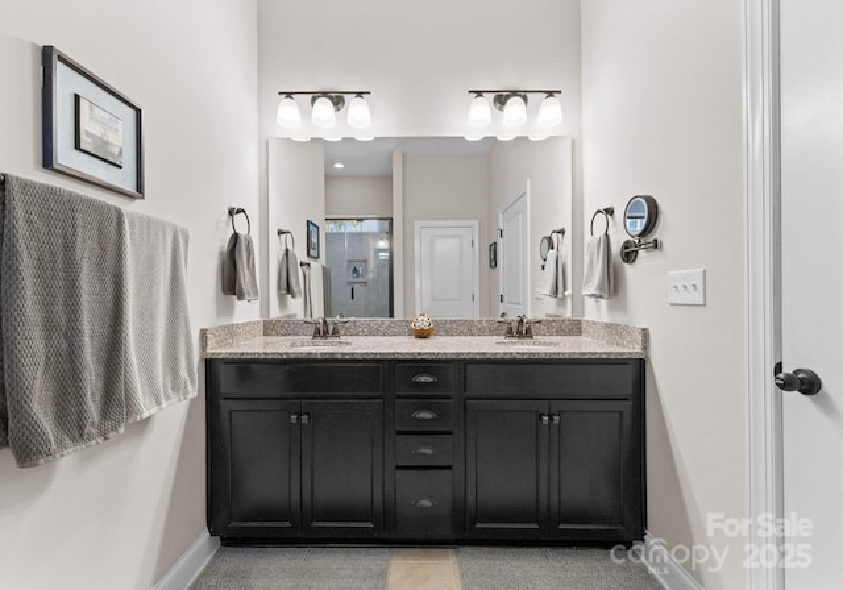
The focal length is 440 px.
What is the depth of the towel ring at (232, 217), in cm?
220.9
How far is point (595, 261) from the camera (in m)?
2.131
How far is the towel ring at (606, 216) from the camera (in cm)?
222.9
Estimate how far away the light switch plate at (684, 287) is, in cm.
156.3
